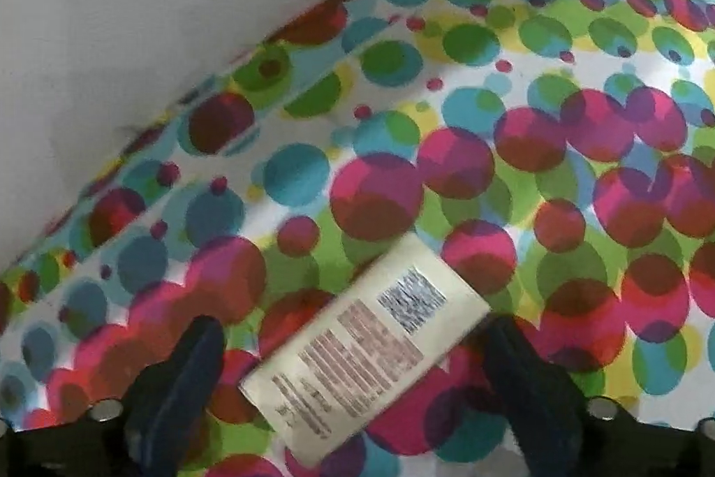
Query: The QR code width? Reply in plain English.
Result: The QR code measures 1.2 cm across.
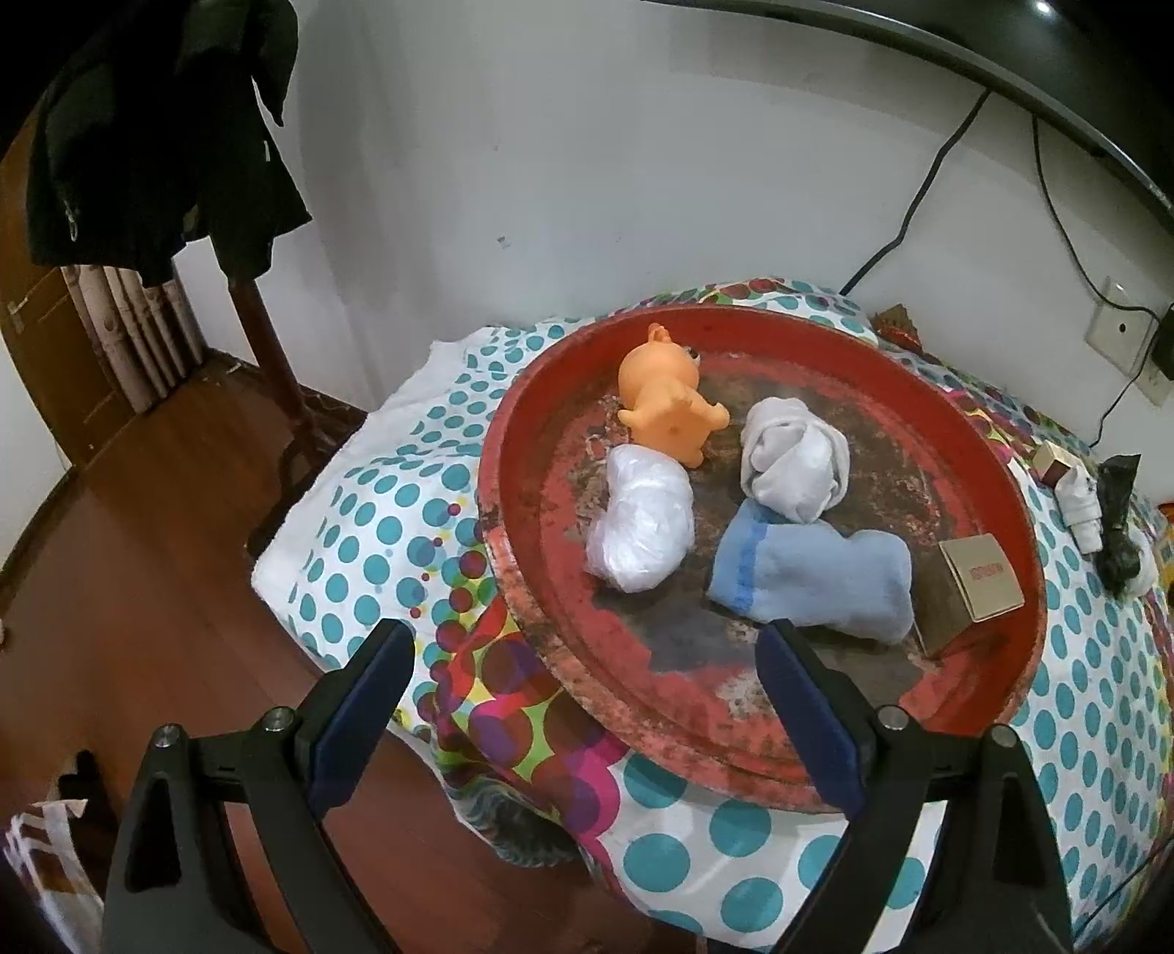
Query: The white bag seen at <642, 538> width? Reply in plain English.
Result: The white bag seen at <642, 538> measures 3.8 cm across.
